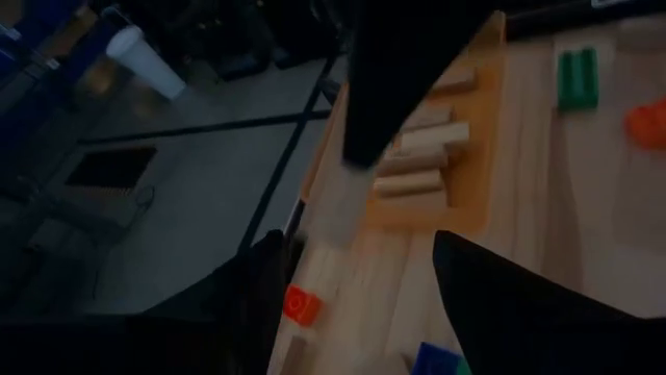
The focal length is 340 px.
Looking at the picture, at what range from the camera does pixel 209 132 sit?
2.50 m

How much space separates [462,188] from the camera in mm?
347

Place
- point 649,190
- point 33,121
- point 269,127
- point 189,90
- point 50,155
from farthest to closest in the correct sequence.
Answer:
1. point 50,155
2. point 33,121
3. point 189,90
4. point 269,127
5. point 649,190

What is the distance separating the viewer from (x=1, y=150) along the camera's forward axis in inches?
128.08

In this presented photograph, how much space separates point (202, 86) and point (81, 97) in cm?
161.7

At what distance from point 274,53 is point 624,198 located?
2454 millimetres

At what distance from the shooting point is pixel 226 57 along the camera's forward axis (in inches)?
105.14

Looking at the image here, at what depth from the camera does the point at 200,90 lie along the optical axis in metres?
3.02

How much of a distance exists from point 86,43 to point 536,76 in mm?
4280

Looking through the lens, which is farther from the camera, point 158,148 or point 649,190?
point 158,148

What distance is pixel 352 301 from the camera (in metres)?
0.34

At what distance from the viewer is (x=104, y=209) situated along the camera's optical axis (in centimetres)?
262.9

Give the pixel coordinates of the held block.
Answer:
(335,203)

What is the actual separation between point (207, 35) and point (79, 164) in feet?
6.89

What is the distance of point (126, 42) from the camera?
103.28 inches

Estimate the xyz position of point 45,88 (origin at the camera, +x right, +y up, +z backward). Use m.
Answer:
(-2.937, 1.037, -3.372)

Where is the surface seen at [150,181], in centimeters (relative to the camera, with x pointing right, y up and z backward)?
(-140.1, 6.6, -253.6)

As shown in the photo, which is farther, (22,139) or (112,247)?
(22,139)
